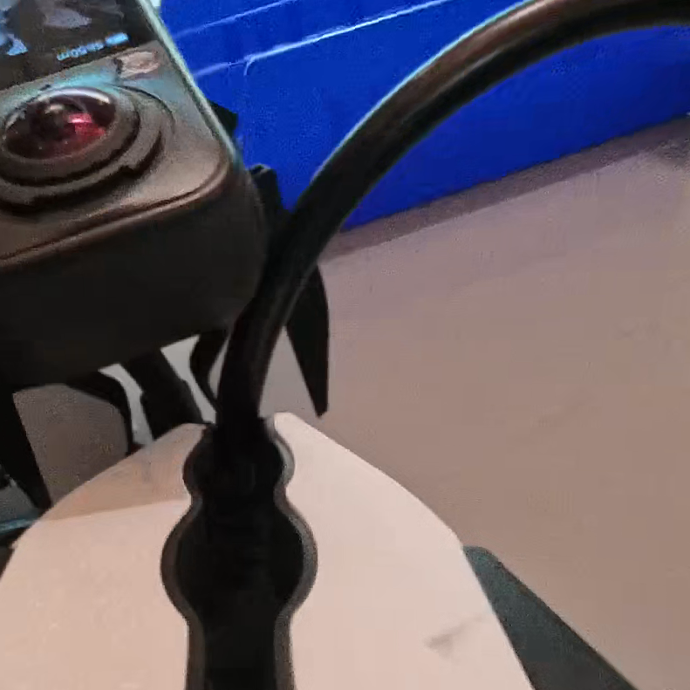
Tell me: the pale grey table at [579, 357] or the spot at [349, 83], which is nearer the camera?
The pale grey table at [579, 357].
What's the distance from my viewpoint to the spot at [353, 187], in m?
0.105 m.
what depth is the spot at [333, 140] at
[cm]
38.7 cm.
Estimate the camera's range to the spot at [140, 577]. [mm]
82 mm.
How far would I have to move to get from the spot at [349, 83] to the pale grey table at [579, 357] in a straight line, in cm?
17.4 cm.
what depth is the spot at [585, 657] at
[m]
0.079 m.
